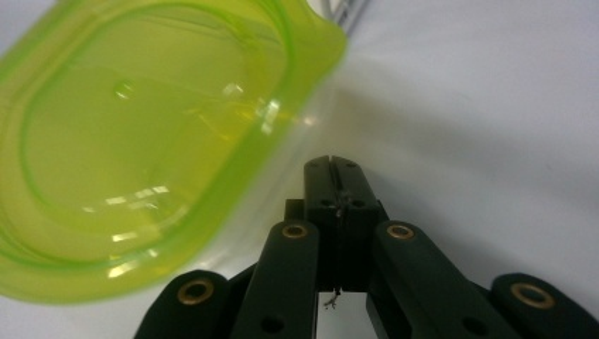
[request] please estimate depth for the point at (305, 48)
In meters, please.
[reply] around 0.14 m
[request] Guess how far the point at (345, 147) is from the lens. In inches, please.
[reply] around 5 in
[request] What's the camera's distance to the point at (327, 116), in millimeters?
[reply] around 123 mm
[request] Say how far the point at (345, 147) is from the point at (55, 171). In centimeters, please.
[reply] around 15 cm
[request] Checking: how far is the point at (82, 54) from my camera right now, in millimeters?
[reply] around 188 mm
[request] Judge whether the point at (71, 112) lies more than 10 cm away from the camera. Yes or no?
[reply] yes
